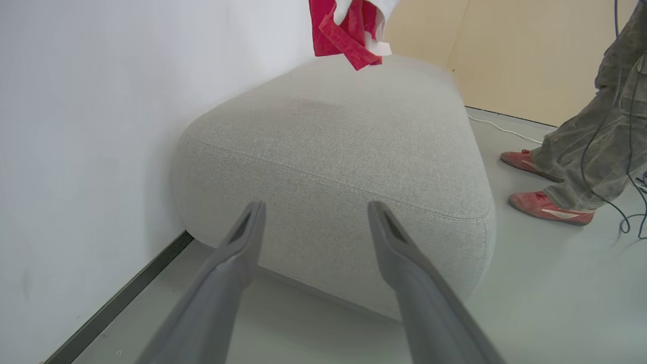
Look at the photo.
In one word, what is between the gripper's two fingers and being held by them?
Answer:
Nothing
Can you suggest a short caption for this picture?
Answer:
Padded furniture beside a white wall
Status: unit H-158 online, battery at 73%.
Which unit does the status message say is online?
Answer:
H-158
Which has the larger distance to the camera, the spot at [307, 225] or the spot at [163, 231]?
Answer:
The spot at [163, 231]
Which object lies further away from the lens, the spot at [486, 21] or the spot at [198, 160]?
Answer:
The spot at [486, 21]
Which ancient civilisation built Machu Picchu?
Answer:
The Inca
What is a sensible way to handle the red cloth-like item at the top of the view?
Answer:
Pinch a loose fold gently
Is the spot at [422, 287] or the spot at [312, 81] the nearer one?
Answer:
The spot at [422, 287]
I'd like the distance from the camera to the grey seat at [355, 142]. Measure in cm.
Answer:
41.1 cm
